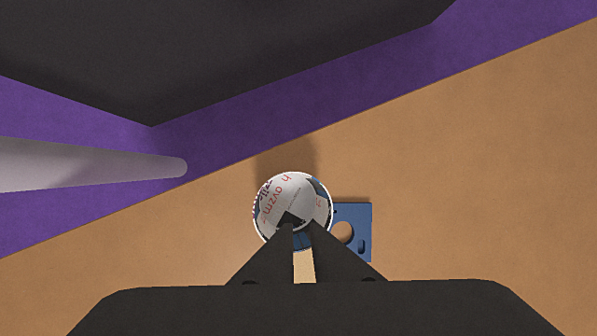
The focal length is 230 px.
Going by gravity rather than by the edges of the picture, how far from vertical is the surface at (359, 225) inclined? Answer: 90°
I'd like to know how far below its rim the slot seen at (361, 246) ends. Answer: 0.4in
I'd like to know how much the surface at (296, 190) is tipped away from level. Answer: 0°
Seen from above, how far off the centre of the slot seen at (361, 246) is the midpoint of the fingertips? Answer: 5.7in
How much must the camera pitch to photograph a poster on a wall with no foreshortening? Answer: 83°
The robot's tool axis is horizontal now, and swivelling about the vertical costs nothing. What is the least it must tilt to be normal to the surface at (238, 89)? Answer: 0°
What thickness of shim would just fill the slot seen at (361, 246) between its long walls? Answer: 0.5in
